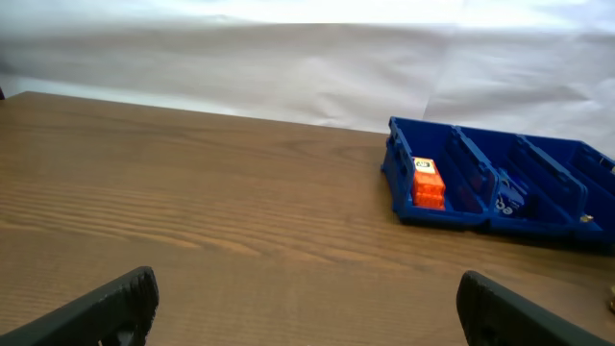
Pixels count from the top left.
(1) Checking alignment with the orange pack: does the arm go left or right?
Solution: Right
(2) Checking alignment with the blue tray at (564, 173): does the arm go left or right?
Solution: Right
(3) What is the depth gap between the gripper fingertips and the orange pack, along the approach direction only?
Solution: 0.285m
(4) how far forward must the claw go to be level with the blue tray at (564, 173)
Solution: 0.285m
